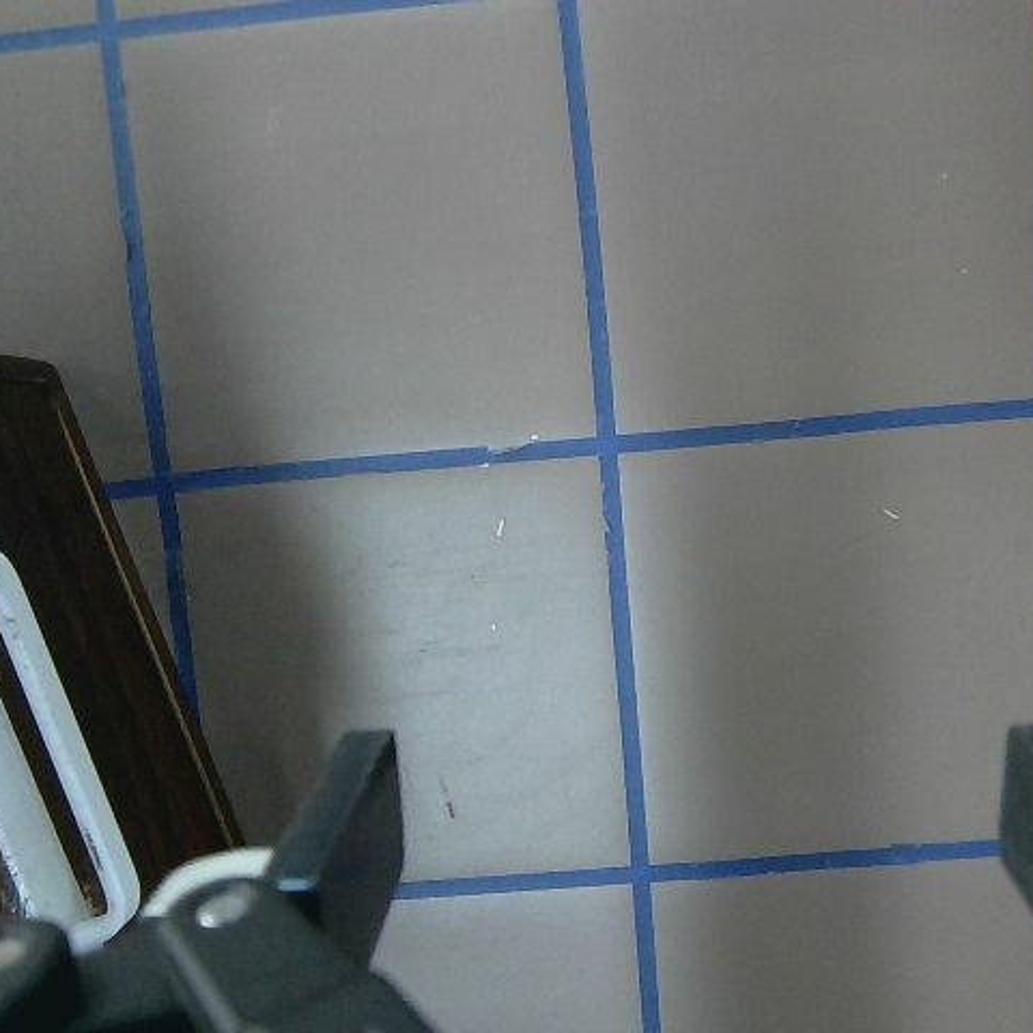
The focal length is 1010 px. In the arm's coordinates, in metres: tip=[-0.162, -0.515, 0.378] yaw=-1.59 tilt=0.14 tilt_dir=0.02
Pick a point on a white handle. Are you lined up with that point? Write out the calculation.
White handle: pixel (22, 829)
Where the gripper would land: (670, 537)
Gap right in the image ~ -0.245 m
Gap up in the image ~ -0.093 m
Image right, in the arm's axes = (cos(yaw), sin(yaw)) = (cos(-1.59), sin(-1.59)) = (-0.019, -1.000)
Image up, in the arm's axes = (-sin(yaw), cos(yaw)) = (1.000, -0.019)
Move = gap right * image right + gap up * image up = -0.245 * (-0.019, -1.000) + (-0.093) * (1.000, -0.019) = (-0.088, 0.247) m
Goal = tip + move = (-0.162, -0.515) + (-0.088, 0.247) = (-0.250, -0.268) m
Length of the move = sqrt((-0.088)**2 + 0.247**2) = 0.262 m
Lined up (within 0.02 m)? 0.262 >= 0.02, so no
